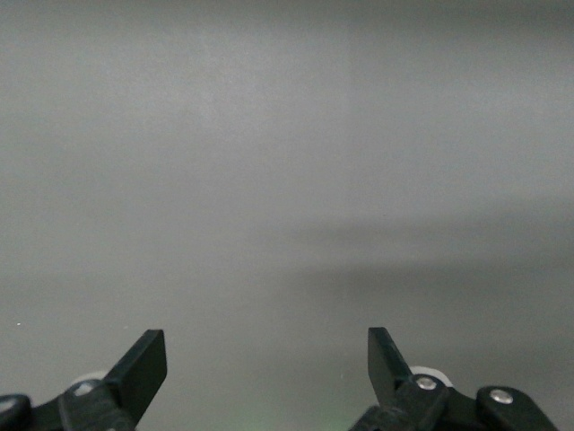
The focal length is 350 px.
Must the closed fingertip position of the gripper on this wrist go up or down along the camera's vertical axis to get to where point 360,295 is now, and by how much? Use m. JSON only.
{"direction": "down", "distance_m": 0.066}

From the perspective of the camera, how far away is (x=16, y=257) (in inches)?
22.72

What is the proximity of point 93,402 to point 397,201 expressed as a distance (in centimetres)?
51.0

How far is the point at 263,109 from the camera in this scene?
20.56 inches

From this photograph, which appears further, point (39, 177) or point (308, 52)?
point (39, 177)

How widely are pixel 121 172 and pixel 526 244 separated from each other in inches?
26.04

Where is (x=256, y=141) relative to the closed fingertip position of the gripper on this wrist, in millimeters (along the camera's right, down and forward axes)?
(-41, -181, 368)

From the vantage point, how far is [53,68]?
1.686 feet

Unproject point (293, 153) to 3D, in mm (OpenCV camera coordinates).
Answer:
(6, -100, 536)

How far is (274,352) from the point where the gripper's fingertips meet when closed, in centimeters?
47.6

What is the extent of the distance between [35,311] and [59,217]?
17.9cm

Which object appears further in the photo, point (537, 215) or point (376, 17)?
point (537, 215)

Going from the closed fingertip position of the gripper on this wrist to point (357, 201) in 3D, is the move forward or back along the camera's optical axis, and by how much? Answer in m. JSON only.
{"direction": "forward", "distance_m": 0.385}

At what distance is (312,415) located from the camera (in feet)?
2.086

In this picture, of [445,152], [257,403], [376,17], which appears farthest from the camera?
[257,403]

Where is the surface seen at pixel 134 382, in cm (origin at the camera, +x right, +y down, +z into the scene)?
(-5.5, 5.7, 12.1)

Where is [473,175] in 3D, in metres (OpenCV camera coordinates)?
(0.287, -0.068, 0.538)

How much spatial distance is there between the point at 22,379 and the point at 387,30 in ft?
2.791

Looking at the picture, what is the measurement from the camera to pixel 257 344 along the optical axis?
0.605 meters

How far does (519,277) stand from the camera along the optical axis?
0.573 meters

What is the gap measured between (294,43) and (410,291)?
430 mm

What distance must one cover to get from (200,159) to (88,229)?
0.222 m

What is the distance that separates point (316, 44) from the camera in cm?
50.2

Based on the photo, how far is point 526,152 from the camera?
530mm

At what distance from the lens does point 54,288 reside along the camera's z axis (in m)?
0.589

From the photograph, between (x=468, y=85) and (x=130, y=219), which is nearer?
(x=468, y=85)

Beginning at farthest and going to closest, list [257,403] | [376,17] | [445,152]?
[257,403] > [445,152] > [376,17]
